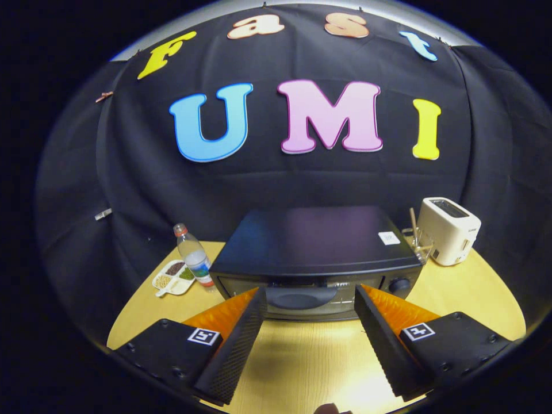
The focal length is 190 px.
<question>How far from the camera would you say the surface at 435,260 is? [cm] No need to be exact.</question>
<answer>38 cm</answer>
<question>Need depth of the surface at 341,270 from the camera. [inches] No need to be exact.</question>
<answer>9 in</answer>
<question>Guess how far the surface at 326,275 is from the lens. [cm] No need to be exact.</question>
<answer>23 cm</answer>
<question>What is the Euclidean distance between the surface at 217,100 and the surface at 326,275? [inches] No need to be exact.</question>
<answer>26 in</answer>
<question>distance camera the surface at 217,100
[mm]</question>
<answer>508 mm</answer>
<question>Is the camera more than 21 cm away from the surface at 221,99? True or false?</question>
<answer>true</answer>
